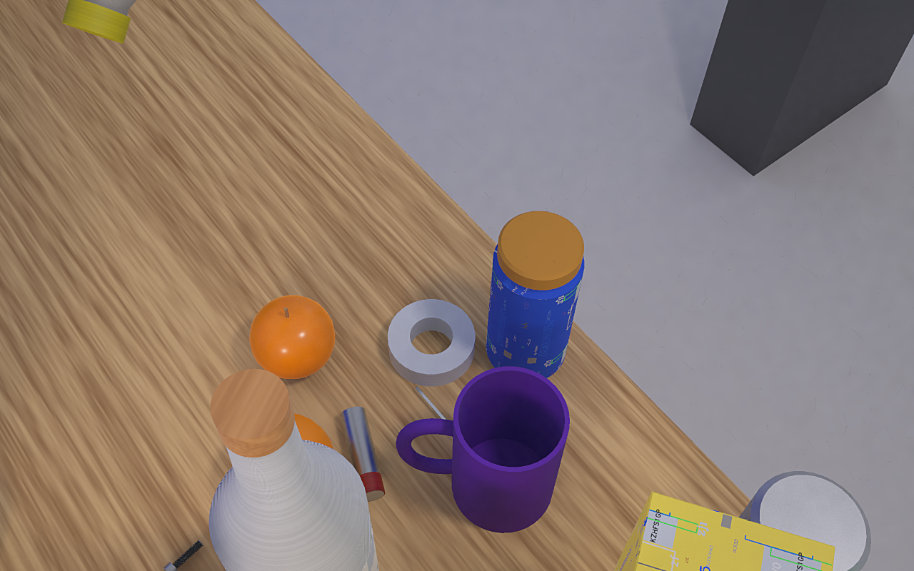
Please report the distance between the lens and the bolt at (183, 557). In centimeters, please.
Its depth is about 63cm.
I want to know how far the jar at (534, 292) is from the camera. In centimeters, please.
That's 62cm.
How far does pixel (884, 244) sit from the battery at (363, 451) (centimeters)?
The distance is about 132cm.
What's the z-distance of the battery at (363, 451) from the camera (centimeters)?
Approximately 66cm.
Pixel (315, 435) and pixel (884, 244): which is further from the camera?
That would be pixel (884, 244).
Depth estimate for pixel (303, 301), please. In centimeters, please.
It's 69cm away.
